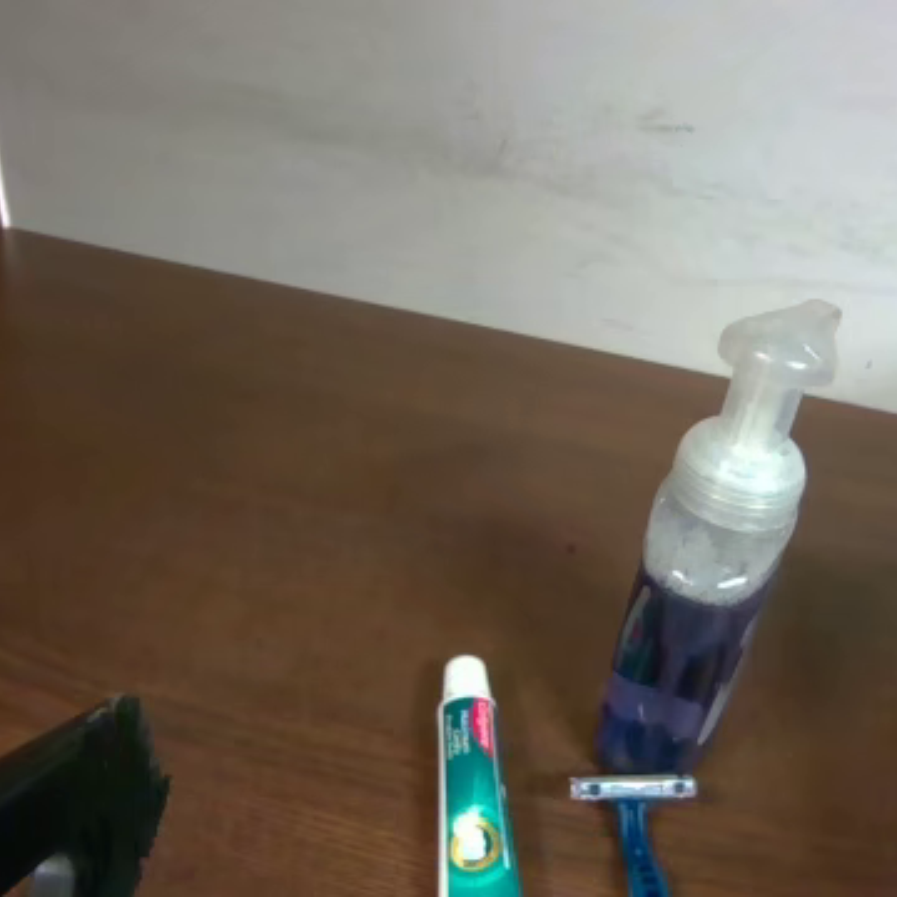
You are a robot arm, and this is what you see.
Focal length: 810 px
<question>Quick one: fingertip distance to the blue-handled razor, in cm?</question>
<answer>Measured at the fingertips, my distance to the blue-handled razor is 21.2cm.</answer>
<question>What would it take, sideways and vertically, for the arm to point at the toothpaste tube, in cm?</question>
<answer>Lining up the fingers on the toothpaste tube means moving them 2.2cm left and 14.6cm down.</answer>
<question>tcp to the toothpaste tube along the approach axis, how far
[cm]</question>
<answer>The along-axis distance from the fingertips to the toothpaste tube works out to 9.7cm.</answer>
